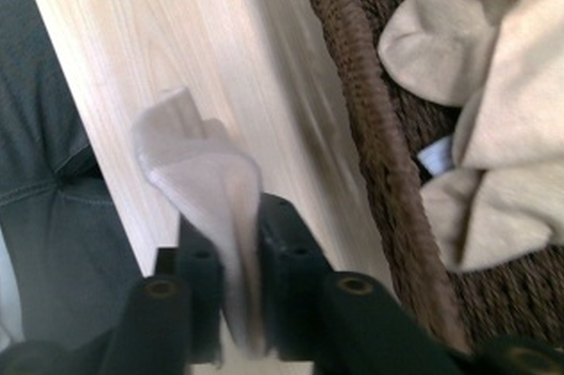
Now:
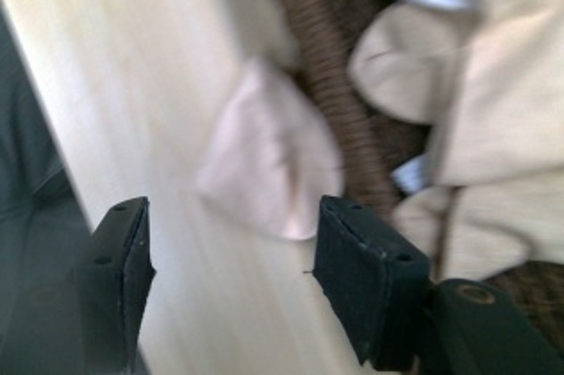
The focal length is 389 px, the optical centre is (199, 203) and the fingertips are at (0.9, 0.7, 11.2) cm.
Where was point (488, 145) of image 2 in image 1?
[517, 128]
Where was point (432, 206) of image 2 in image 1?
[456, 188]
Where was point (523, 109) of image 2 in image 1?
[556, 92]
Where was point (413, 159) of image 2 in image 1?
[438, 141]
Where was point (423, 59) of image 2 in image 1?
[452, 40]
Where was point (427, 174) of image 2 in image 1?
[451, 156]
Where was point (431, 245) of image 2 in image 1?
[452, 227]
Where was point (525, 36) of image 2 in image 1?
[563, 15]
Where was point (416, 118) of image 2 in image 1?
[443, 100]
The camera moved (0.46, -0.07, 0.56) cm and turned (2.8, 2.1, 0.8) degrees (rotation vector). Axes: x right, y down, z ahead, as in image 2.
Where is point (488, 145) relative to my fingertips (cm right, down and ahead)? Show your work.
In image 1: (517, 128)
Lens distortion: small
With the camera's turn undone = (517, 128) rotated by (-2.8, -2.1, -0.8) degrees = (491, 145)
Parallax in x = 491 - 488 = 3 px, too small to triangulate
Depth ≈ 18.6 cm
Right of the camera ≈ 14.0 cm
Down from the camera ≈ -2.8 cm
From the fingertips = (right, down, depth) - fingertips = (14.0, -2.8, 18.6) - (0.9, 0.7, 11.2) = (13.1, -3.5, 7.4) cm
Between the fingers? no
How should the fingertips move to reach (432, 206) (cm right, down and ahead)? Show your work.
In image 1: (456, 188)
Lens distortion: small
With the camera's turn undone = (456, 188) rotated by (-2.8, -2.1, -0.8) degrees = (436, 204)
Parallax in x = 436 - 432 = 4 px, too small to triangulate
Depth ≈ 21.0 cm
Right of the camera = (x - centre x) * depth / focal length = (432 - 199) * 21.0 / 389 = 12.6 cm
Down from the camera = (y - centre y) * depth / focal length = (206 - 203) * 21.0 / 389 = 0.2 cm
From the fingertips = (right, down, depth) - fingertips = (12.6, 0.2, 21.0) - (0.9, 0.7, 11.2) = (11.7, -0.5, 9.8) cm
Between the fingers? no
